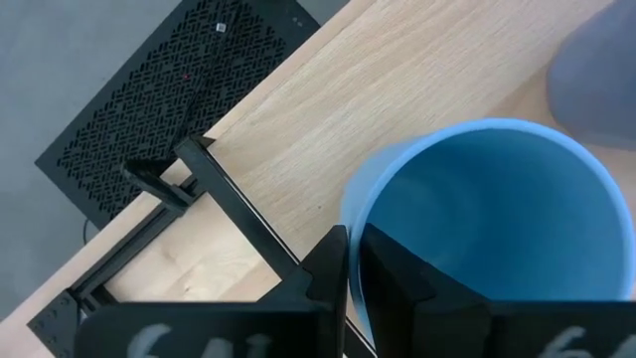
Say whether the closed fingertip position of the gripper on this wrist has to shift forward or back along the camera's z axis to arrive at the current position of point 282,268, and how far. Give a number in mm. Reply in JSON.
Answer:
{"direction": "forward", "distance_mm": 52}

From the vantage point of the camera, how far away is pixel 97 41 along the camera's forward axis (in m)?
1.234

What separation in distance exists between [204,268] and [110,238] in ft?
0.353

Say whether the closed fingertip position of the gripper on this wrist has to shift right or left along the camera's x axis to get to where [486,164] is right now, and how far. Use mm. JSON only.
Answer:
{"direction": "right", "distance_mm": 61}

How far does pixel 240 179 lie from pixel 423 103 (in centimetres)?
11.6

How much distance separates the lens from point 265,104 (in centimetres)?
19.0

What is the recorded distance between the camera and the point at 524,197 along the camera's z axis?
13.2cm

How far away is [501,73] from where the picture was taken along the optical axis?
0.180m

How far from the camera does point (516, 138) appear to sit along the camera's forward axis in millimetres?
106

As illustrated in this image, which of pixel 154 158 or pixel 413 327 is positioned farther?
pixel 154 158

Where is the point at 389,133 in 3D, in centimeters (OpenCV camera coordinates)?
(3.9, -2.8, 18.6)

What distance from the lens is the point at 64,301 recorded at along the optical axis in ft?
1.119

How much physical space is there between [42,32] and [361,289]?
5.627 ft

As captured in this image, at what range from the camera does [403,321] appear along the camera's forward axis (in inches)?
2.46

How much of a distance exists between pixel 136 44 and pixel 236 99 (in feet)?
2.901

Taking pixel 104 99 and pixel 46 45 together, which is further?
pixel 46 45

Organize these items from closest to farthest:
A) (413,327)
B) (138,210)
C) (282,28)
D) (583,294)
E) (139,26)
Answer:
1. (413,327)
2. (583,294)
3. (138,210)
4. (282,28)
5. (139,26)

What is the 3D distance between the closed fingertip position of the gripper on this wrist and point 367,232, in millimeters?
13

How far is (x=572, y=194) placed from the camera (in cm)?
11.2

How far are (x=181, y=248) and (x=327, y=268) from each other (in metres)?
0.328

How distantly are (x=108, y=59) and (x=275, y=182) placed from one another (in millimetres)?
1396

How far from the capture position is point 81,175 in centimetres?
65.9

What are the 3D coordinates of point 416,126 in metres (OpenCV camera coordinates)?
(0.055, -0.032, 0.185)

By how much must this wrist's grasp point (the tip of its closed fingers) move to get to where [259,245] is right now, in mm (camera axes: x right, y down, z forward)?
(-41, 12, 52)

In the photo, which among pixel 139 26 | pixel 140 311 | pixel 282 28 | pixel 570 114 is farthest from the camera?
pixel 139 26

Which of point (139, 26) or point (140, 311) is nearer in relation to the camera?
point (140, 311)

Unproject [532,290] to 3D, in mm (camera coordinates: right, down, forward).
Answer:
(83, 43, 125)
